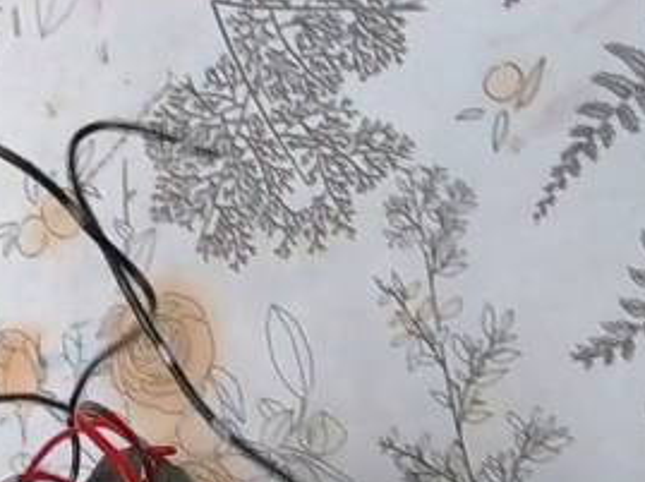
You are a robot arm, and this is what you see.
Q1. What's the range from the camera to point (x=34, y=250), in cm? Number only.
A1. 22.2

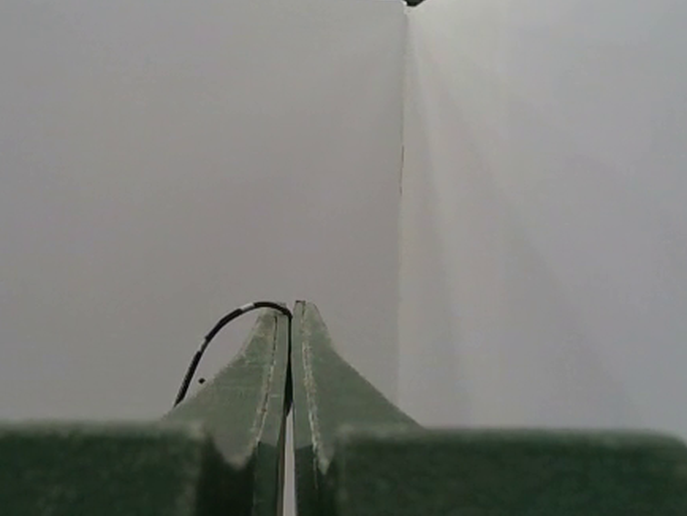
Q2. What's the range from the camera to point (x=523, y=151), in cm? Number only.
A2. 56.1

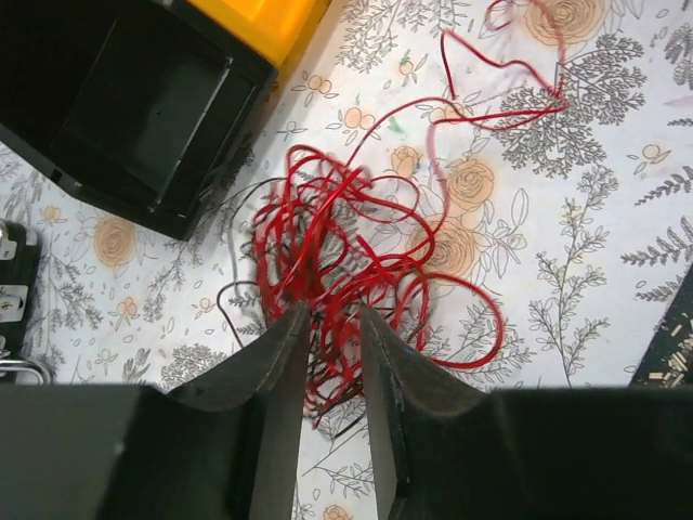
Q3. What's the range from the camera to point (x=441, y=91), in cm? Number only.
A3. 24.8

